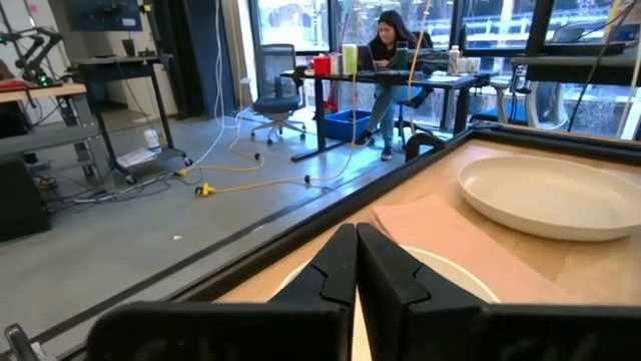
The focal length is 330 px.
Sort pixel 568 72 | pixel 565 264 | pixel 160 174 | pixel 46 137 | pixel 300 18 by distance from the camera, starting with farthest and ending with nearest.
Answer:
pixel 300 18, pixel 160 174, pixel 46 137, pixel 568 72, pixel 565 264

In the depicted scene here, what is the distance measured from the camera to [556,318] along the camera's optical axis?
0.111 feet

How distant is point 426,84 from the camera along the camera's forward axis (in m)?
1.868

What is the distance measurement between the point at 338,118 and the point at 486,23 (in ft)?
5.318

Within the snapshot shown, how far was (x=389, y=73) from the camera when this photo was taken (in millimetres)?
2063

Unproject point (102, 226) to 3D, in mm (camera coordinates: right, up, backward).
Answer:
(-1446, -278, -2103)

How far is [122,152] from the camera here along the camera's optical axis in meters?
2.994

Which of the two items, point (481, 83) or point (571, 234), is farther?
point (481, 83)

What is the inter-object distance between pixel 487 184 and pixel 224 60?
4.546 metres

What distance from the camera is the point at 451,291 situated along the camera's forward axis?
0.062 metres

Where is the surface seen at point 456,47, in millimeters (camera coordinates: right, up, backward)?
(904, 926, -2195)

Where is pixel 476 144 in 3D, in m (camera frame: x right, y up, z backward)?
(0.333, 0.084, -0.705)

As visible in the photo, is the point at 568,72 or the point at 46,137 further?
the point at 46,137

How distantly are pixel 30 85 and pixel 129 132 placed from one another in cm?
158.5

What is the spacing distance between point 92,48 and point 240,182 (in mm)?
1767

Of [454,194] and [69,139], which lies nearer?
[454,194]

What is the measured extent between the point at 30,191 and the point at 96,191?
1.876 ft

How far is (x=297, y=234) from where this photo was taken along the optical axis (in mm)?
391

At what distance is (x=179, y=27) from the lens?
4.150 m

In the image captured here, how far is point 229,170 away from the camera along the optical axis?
2860 mm

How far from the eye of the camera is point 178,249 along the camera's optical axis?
1.839 meters

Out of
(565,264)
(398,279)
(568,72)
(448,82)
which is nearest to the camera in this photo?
(398,279)

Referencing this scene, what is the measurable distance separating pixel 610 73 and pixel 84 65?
9.342 ft
